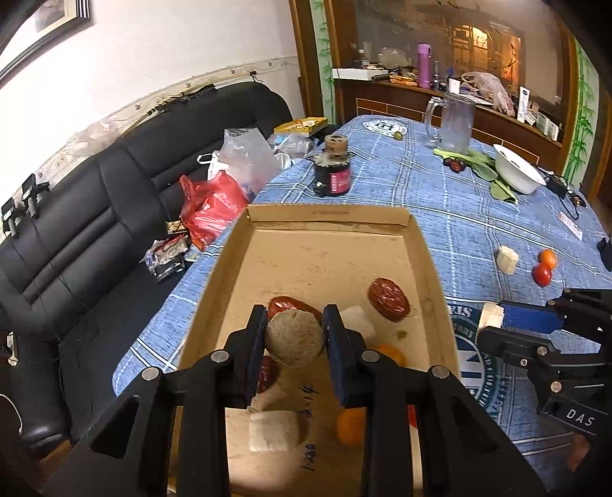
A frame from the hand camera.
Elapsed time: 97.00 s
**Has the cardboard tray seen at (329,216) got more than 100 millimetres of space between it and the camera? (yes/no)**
yes

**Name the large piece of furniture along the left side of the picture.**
A black sofa

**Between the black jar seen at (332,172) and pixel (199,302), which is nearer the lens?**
pixel (199,302)

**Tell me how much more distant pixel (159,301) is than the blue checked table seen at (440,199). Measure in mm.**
358 millimetres

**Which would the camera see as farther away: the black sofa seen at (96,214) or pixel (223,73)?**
pixel (223,73)

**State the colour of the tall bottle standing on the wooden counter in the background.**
The bottle is purple.

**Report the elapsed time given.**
The elapsed time is 97.00 s.

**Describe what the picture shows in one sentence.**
A black gripper holds a round, light brown object above a cardboard box of assorted items on a table with a blue cloth, with a black sofa to the left and a second robot gripper at the right.

